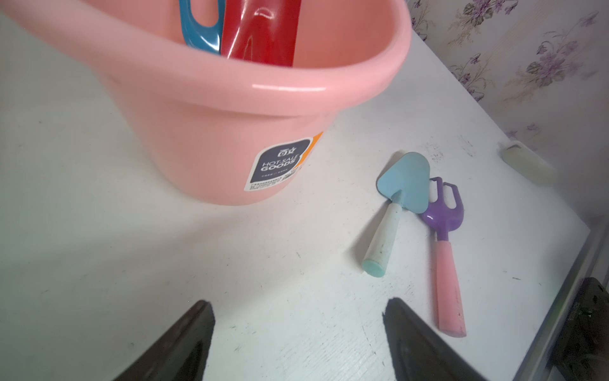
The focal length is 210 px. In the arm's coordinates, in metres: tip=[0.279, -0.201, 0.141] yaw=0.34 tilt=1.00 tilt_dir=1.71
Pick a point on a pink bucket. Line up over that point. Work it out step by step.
Pink bucket: at (223, 137)
Spot straight below the gripper: (260, 310)
Error right in the image ≈ -0.045 m
Error up in the image ≈ 0.076 m
Image right, in the arm's axes = (cos(yaw), sin(yaw)) = (cos(0.34), sin(0.34)) = (0.943, 0.333)
Image up, in the arm's axes = (-sin(yaw), cos(yaw)) = (-0.333, 0.943)
Move = error right · image right + error up · image up = -0.045 · (0.943, 0.333) + 0.076 · (-0.333, 0.943) = (-0.068, 0.057) m
New position = tip + move = (0.279, -0.201) + (-0.068, 0.057) = (0.211, -0.144) m
Distance to move = √((-0.068)² + 0.057²) = 0.089 m
Lined up already (within 0.02 m)? 0.089 ≥ 0.02, so no
